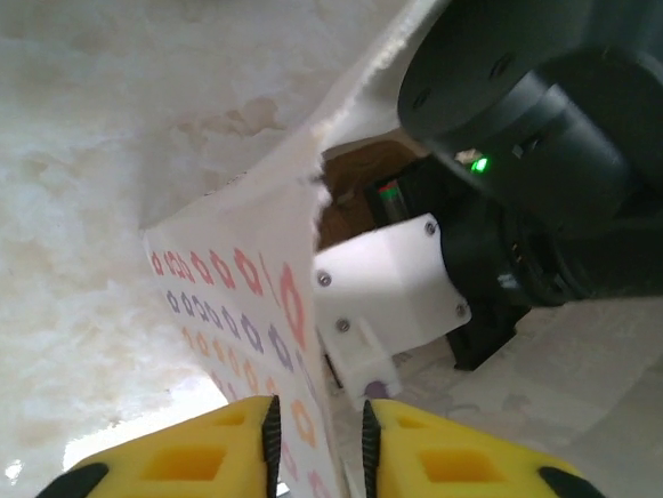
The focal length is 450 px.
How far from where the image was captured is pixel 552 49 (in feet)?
0.290

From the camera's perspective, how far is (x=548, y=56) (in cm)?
8.9

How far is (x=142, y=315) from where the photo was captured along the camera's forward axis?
298 mm

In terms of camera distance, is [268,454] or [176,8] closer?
[268,454]

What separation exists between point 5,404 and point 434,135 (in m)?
0.296

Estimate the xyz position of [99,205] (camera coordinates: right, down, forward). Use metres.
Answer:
(-0.150, -0.029, 0.286)

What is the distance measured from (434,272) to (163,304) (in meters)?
0.194

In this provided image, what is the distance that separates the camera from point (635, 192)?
11.5cm

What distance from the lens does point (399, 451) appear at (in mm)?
69

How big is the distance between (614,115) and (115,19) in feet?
1.000

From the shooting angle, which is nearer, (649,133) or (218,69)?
(649,133)

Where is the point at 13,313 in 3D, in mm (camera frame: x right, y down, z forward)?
(-194, 39, 265)

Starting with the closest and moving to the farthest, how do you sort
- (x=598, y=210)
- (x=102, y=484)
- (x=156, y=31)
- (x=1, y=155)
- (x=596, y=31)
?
(x=102, y=484), (x=596, y=31), (x=598, y=210), (x=1, y=155), (x=156, y=31)

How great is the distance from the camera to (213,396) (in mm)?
320

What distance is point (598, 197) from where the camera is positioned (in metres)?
0.115

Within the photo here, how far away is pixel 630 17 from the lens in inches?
3.18

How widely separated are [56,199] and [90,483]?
0.266 meters

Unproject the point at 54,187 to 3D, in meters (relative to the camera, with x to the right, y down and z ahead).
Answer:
(-0.173, -0.038, 0.274)

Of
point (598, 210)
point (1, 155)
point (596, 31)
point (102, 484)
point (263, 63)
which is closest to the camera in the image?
point (102, 484)

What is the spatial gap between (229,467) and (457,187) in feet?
0.597

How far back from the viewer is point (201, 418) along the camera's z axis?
3.11 inches

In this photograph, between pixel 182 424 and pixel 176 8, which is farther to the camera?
pixel 176 8

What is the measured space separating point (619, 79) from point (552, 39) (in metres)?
0.015
